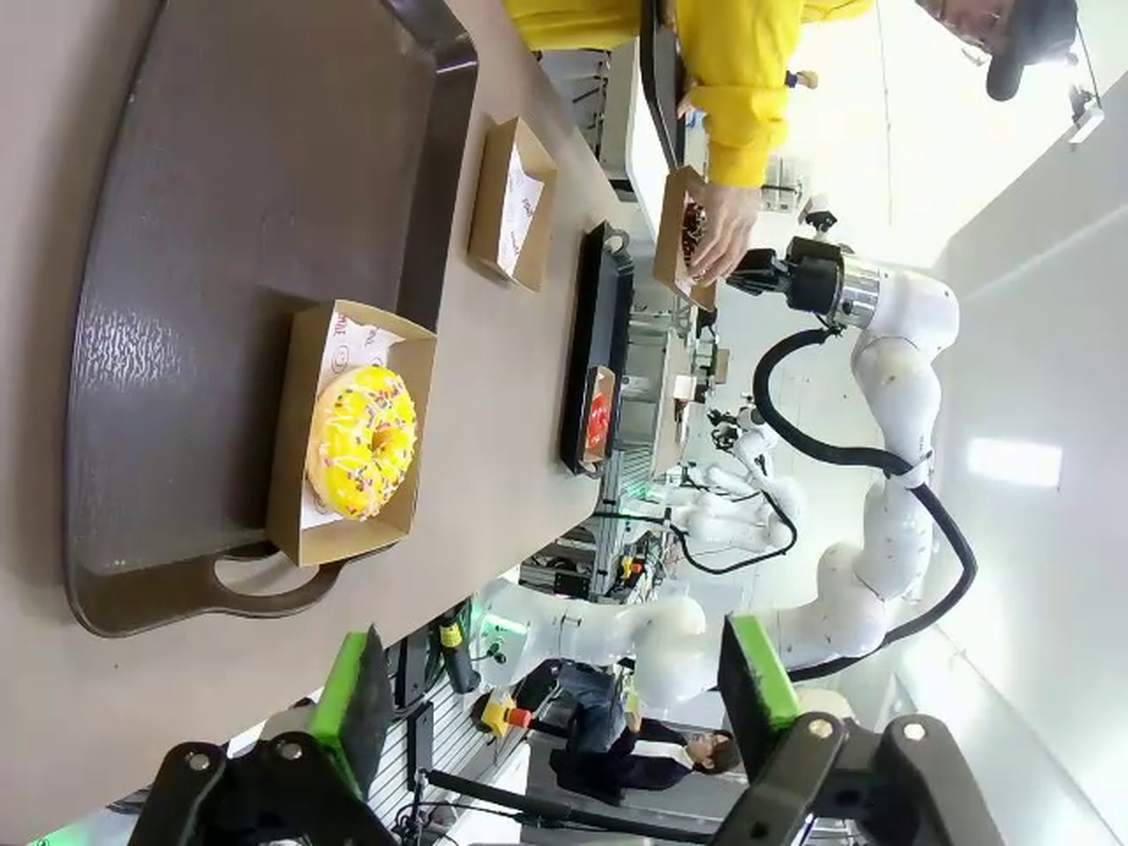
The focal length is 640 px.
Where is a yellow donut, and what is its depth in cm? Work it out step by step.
Pixel: (363, 443)
Edges: (350, 519), (374, 366)
Apparent size = sqrt((374 - 350)**2 + (519 - 366)**2) = 155 px
Physical size ~ 9.3 cm
Distance = focal length * physical size / apparent size = 640 * 9.3 / 155 = 38.4 cm
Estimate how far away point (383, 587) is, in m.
0.48
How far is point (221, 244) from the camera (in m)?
0.27
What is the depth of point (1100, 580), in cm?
185.0
